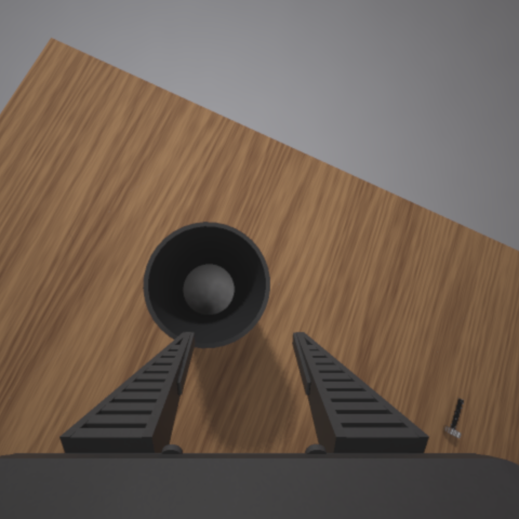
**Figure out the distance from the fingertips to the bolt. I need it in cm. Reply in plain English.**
Around 29.8 cm to the bolt.

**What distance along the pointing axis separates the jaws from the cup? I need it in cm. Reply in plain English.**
14.5 cm from the fingertips.

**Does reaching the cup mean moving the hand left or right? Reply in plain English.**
Should be left.

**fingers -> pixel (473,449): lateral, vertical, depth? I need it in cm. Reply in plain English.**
Should be 24.2 cm to the right, 21.0 cm down and 9.5 cm forward.

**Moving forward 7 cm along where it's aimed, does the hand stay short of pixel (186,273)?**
Yep

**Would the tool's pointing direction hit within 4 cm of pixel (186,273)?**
Nope

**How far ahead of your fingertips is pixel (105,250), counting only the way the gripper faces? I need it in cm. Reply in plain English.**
About 15.4 cm, forward only.

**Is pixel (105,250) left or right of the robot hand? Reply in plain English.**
My answer: left.

